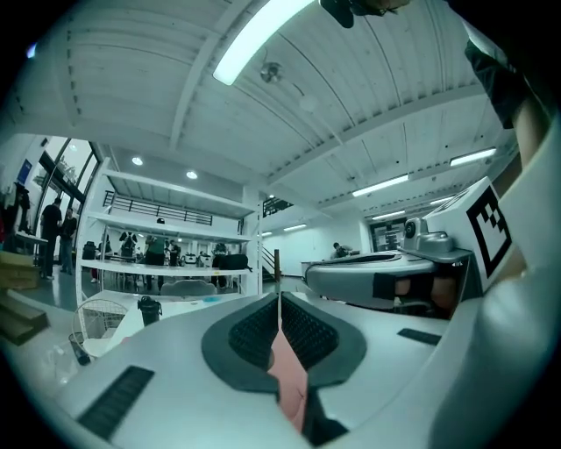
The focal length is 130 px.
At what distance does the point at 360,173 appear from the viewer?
7.768 ft

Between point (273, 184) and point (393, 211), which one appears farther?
point (393, 211)

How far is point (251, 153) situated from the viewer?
2112 mm

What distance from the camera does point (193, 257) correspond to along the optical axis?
4491mm

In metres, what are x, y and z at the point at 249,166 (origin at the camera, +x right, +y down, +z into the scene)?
(-0.576, -1.147, 2.428)

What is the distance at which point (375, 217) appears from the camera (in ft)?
14.473

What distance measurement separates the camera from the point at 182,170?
2061 mm

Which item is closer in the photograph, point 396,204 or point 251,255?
point 251,255

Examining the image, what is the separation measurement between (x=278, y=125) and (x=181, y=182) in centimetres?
192.0

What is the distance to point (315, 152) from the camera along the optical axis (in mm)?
1968

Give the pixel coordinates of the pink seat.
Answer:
(287, 372)

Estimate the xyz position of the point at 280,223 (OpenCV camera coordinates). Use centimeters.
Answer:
(3.6, -8.1, 521.3)

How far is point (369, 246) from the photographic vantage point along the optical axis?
4.600 metres

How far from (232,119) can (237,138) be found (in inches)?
13.55

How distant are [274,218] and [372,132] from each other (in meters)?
4.107

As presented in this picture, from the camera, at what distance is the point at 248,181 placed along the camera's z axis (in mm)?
2522

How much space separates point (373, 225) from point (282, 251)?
159.49 inches

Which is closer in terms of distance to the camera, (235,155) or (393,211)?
(235,155)
